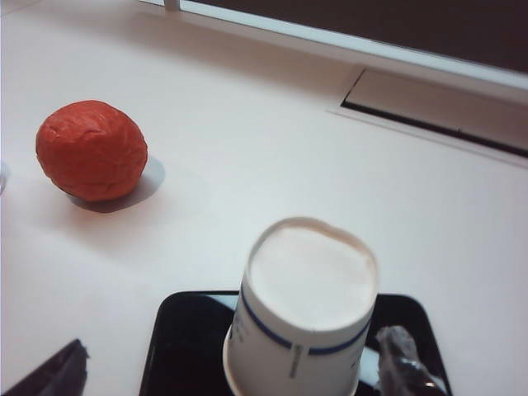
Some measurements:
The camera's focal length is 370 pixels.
With respect to the gripper tips, the lateral displacement of the red-orange ball is 115 millimetres to the left.
Along where the gripper points, the separation between its tips and the red-orange ball is 170 millimetres.
